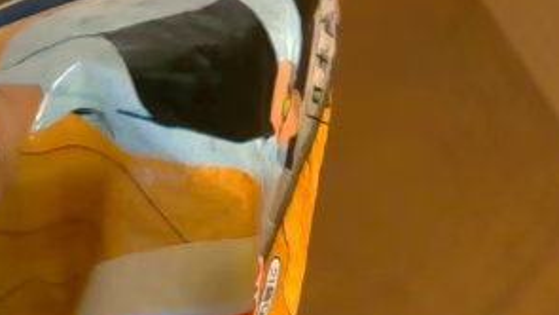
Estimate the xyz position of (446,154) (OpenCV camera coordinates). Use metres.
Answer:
(0.096, 0.000, 0.382)

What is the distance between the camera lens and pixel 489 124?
0.408 metres

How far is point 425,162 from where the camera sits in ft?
1.219

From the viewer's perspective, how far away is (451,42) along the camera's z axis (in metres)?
0.418

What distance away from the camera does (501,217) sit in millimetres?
386

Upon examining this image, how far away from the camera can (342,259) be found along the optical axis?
32.0cm

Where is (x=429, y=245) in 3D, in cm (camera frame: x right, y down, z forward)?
(8.1, 4.9, 35.1)

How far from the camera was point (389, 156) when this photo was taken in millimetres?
360

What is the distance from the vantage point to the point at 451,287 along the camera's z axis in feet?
1.146

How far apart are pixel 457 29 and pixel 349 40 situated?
0.089m

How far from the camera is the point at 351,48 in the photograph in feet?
1.226

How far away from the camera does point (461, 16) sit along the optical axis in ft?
1.412

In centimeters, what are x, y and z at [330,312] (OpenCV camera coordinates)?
(2.5, 7.7, 30.6)
